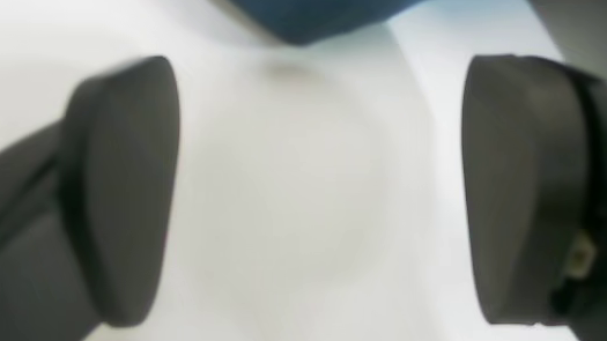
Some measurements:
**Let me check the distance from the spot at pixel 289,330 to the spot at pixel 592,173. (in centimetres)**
~6.5 centimetres

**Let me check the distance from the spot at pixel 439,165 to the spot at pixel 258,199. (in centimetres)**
~3.9 centimetres

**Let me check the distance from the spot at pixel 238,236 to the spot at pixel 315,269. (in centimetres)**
~1.6 centimetres

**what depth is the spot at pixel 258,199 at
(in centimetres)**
~12.5 centimetres

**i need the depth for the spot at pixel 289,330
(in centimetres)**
~12.1 centimetres

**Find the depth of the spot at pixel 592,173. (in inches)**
~3.1 inches

